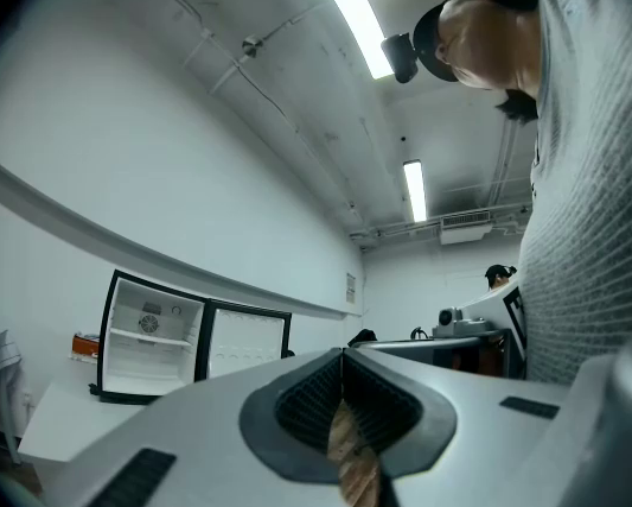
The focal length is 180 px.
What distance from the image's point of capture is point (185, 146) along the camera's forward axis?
120.6 cm

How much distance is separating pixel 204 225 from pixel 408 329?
3393 mm

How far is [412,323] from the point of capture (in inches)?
112.45

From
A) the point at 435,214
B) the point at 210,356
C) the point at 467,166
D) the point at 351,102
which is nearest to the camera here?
the point at 210,356

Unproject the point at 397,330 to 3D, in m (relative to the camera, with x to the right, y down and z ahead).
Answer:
(1.499, 1.445, 2.943)

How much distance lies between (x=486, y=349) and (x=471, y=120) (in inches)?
106.73

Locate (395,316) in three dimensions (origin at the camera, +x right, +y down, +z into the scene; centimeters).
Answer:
(149.2, 120.3, 307.2)

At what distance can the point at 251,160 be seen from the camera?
5.861ft

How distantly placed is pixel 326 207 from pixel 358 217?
56.0 centimetres

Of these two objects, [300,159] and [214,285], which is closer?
[214,285]

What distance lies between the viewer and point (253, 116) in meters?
1.700

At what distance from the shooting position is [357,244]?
12.249ft

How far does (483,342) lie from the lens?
10.3 cm

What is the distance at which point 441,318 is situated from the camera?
0.166 meters

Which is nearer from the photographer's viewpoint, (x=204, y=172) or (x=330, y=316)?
(x=204, y=172)

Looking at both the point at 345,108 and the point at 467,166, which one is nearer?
the point at 345,108

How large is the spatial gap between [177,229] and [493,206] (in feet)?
14.025

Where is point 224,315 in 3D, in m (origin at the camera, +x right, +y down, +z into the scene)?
(-0.415, 0.273, 0.750)

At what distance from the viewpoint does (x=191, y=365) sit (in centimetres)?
64.6

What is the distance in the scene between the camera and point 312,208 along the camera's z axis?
2600 mm

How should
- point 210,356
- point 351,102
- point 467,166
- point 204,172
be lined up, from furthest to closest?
point 467,166
point 351,102
point 204,172
point 210,356

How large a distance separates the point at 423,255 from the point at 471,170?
1798 mm

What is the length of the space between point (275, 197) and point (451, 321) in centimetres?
209.1
